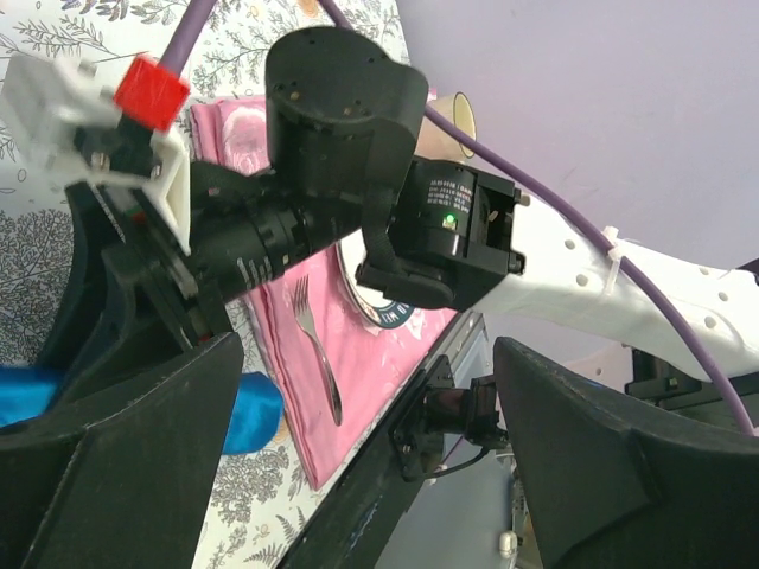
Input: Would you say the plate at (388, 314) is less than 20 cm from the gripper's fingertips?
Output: no
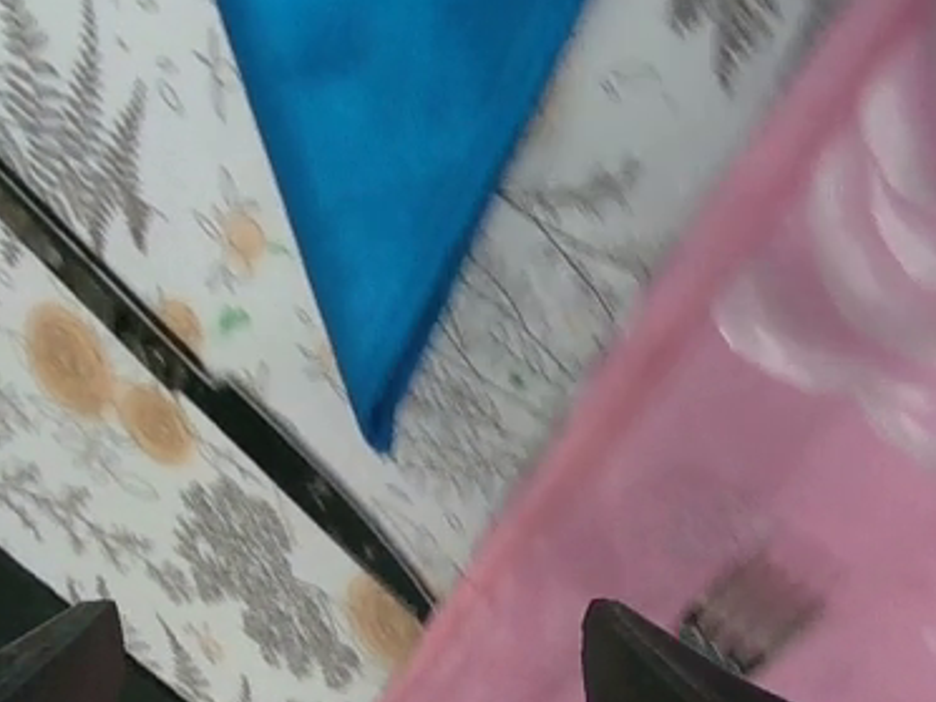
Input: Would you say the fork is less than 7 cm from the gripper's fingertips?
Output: no
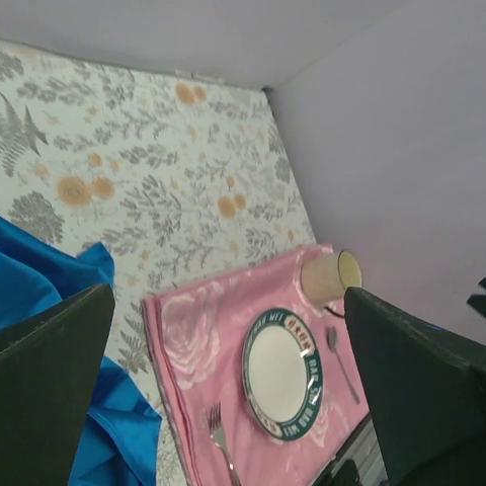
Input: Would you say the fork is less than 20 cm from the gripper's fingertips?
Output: no
